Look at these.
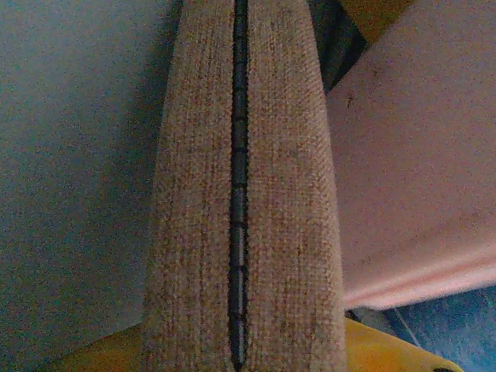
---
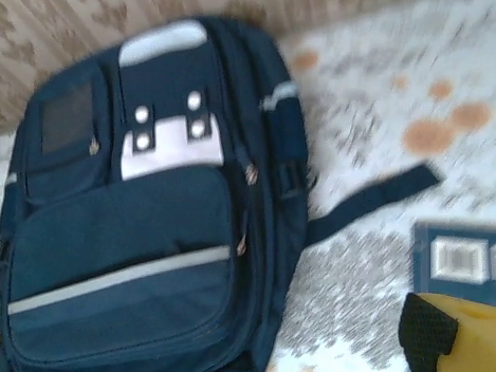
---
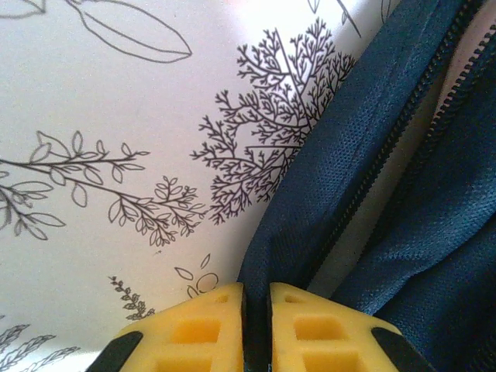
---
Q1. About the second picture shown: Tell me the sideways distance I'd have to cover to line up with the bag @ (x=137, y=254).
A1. 1.9 inches to the left

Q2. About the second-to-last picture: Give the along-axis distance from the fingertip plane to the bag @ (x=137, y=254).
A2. 9.1 inches

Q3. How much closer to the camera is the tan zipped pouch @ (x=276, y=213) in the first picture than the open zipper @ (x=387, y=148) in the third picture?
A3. 1.3 inches

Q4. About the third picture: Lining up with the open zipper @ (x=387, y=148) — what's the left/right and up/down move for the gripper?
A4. 1.6 inches to the right, 1.6 inches up

